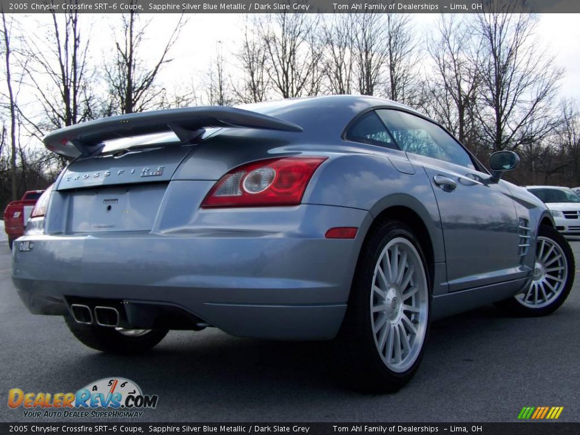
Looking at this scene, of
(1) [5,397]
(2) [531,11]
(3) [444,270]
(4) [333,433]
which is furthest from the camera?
(2) [531,11]

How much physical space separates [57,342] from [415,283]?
245 centimetres

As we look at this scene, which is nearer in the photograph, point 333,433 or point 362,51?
point 333,433

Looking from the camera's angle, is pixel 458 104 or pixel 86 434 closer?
pixel 86 434

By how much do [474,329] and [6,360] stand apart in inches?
122

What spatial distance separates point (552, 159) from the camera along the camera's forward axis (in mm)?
43781

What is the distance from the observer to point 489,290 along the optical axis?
3.78 metres

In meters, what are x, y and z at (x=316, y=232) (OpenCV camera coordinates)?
(0.11, 0.06, 2.38)

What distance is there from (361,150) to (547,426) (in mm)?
1452

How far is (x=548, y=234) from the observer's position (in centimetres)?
482

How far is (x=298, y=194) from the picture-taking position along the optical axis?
2412 mm

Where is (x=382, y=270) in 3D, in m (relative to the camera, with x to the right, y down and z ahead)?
(0.44, 0.25, 2.81)

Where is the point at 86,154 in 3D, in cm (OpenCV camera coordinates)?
(-106, -33, 308)

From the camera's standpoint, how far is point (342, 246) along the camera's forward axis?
8.09ft

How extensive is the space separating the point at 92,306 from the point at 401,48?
29.3 m

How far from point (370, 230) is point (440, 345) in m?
1.41

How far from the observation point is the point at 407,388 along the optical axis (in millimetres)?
2826

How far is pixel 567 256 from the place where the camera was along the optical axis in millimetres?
4812

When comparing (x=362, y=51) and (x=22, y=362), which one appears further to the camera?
(x=362, y=51)

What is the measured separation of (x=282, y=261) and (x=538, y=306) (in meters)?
3.15

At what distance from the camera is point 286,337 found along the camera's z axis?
2416 mm

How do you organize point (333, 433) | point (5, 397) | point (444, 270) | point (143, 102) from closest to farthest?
point (333, 433), point (5, 397), point (444, 270), point (143, 102)

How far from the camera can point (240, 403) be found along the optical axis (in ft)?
8.61
